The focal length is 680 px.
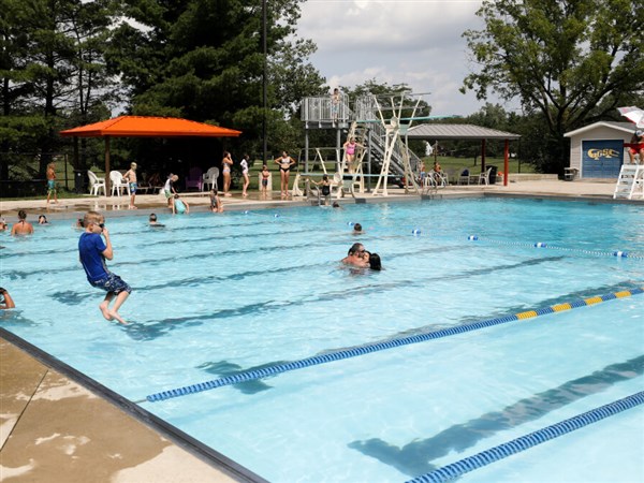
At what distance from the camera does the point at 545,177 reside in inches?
1566

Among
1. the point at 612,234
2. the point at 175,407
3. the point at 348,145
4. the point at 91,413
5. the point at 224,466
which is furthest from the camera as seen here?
the point at 348,145

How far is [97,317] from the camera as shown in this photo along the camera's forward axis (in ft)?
29.4

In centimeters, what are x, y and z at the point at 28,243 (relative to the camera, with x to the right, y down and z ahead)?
(-646, 4, 1506)

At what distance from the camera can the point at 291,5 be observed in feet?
141

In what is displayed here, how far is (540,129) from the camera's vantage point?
53875mm

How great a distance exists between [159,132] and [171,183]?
3559 millimetres

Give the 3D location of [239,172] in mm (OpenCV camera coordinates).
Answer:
(-3953, -3333, 32969)

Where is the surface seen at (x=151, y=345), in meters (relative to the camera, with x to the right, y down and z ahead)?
(-1.91, 1.16, 7.69)

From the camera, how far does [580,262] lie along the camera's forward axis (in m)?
12.9

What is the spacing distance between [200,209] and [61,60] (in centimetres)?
1327

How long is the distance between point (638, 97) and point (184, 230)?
38.3 meters

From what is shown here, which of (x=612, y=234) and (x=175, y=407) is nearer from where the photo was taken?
(x=175, y=407)

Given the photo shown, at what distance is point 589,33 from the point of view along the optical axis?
40.3m

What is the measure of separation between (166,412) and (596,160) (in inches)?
1402

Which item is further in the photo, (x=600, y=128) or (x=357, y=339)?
(x=600, y=128)

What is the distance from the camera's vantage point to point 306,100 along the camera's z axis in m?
27.5

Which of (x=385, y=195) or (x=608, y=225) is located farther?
(x=385, y=195)

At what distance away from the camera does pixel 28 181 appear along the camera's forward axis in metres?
26.1

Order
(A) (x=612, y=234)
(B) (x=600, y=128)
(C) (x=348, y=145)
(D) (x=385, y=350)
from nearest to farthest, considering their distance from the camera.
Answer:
(D) (x=385, y=350), (A) (x=612, y=234), (C) (x=348, y=145), (B) (x=600, y=128)

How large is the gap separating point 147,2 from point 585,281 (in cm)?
2381

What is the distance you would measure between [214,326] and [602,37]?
38.2m

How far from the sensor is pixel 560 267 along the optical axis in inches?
487
